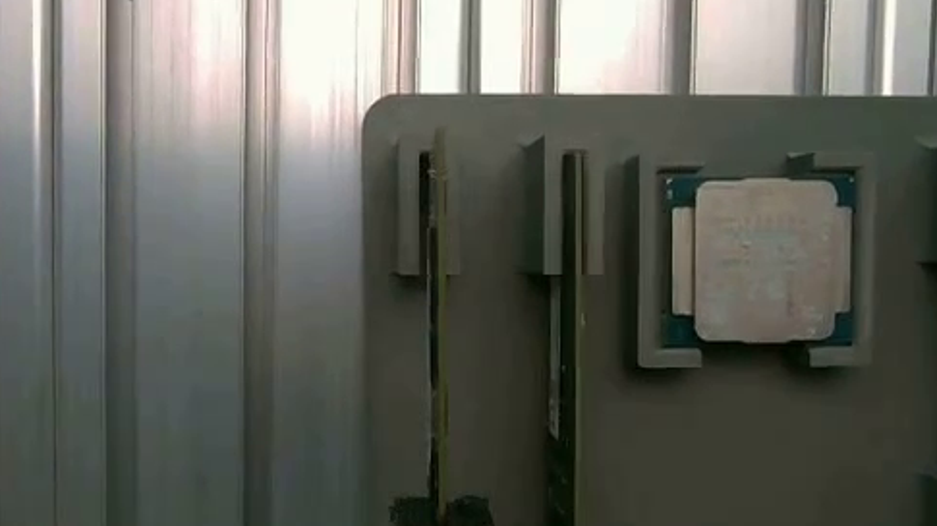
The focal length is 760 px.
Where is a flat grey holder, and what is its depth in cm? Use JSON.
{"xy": [696, 468], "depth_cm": 21.5}
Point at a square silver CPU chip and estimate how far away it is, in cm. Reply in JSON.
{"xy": [762, 260], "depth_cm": 19.9}
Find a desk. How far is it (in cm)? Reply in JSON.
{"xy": [58, 292], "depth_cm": 21.8}
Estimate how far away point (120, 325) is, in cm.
21.9
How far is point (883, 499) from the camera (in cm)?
21.8
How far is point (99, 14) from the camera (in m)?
0.215
